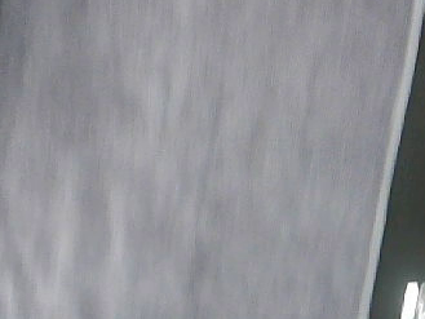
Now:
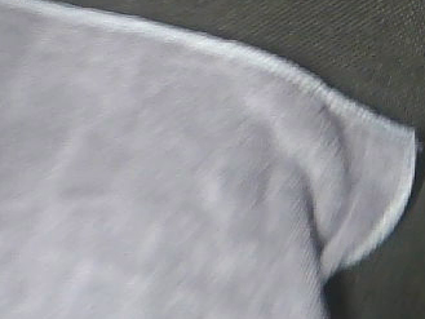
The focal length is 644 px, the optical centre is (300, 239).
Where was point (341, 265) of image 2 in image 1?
out of view
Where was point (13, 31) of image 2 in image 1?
out of view
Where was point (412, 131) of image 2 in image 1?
out of view
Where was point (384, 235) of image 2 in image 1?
out of view
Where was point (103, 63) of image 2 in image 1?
out of view
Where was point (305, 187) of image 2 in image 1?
out of view
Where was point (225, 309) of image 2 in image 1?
out of view
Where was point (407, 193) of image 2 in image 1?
out of view
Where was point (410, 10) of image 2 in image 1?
out of view
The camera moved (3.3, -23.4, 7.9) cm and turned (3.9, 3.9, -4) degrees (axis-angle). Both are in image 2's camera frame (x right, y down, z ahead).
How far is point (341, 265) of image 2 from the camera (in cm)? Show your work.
Match in image 1: out of view, so can't triangulate
Depth: about 24.4 cm
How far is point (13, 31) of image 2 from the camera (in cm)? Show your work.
Match in image 1: out of view, so can't triangulate
Depth: about 26.5 cm
